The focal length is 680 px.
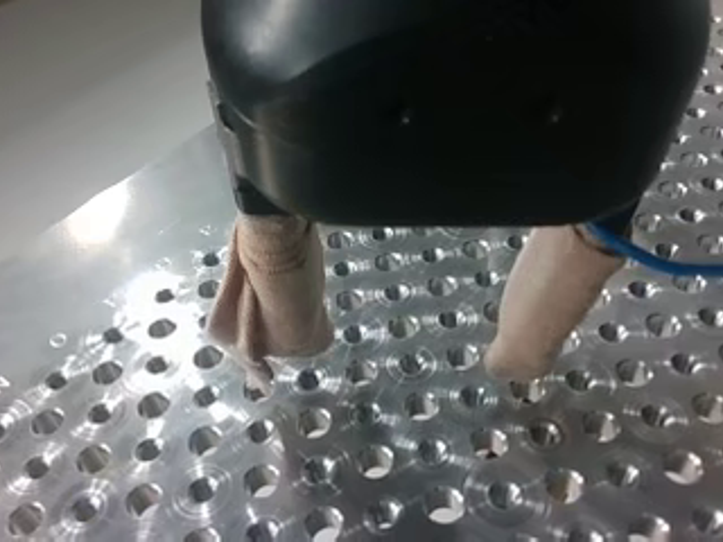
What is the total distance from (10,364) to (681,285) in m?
0.199

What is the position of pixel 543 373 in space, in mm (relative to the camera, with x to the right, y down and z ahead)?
(45, 25, 167)

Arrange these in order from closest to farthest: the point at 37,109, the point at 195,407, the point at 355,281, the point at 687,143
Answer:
the point at 195,407 → the point at 355,281 → the point at 687,143 → the point at 37,109

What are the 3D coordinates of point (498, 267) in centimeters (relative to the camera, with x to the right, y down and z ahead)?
(4.3, -0.1, 21.4)

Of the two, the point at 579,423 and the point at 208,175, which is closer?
the point at 579,423

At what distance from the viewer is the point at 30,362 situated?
0.667ft

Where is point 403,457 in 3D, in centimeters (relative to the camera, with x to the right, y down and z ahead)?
(1.0, 4.6, 16.9)

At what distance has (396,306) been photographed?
20.6 cm

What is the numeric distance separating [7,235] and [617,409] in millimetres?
212

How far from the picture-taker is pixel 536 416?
173 mm

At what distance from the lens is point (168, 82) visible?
0.322 meters

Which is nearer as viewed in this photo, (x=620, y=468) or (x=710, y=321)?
(x=620, y=468)

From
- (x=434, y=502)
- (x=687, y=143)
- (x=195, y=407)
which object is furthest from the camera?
(x=687, y=143)

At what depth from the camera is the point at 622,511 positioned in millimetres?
153

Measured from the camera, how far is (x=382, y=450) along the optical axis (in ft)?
0.560

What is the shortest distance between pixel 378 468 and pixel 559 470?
0.043m

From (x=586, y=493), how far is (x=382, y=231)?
109 mm

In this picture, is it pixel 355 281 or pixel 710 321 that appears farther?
pixel 355 281

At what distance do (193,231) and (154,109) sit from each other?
92mm

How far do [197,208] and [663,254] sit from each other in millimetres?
158

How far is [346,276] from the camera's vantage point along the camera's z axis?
218 millimetres

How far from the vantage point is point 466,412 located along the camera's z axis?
0.176 m

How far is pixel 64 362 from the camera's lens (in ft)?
0.663
